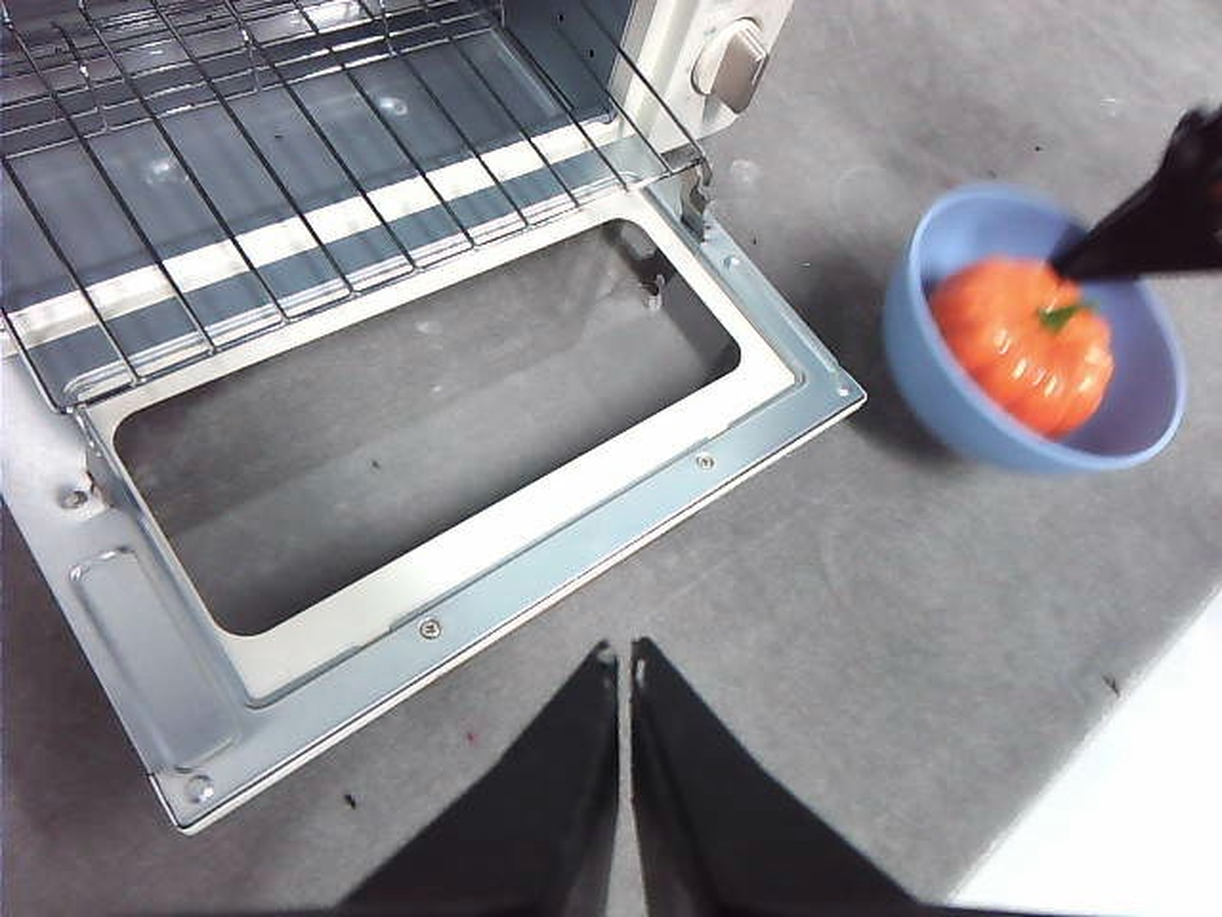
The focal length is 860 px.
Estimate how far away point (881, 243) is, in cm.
48.0
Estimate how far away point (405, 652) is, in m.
0.27
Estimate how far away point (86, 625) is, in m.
0.25
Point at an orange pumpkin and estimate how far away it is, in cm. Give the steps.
Location: (1016, 323)
Endpoints: (966, 268), (1095, 409)
Apparent size = sqrt((1095 - 966)**2 + (409 - 268)**2) = 191 px
Real size ~ 8.3 cm
Depth = focal length * real size / apparent size = 860 * 8.3 / 191 = 37.4 cm
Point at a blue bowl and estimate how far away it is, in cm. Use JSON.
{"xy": [982, 220], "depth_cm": 41.2}
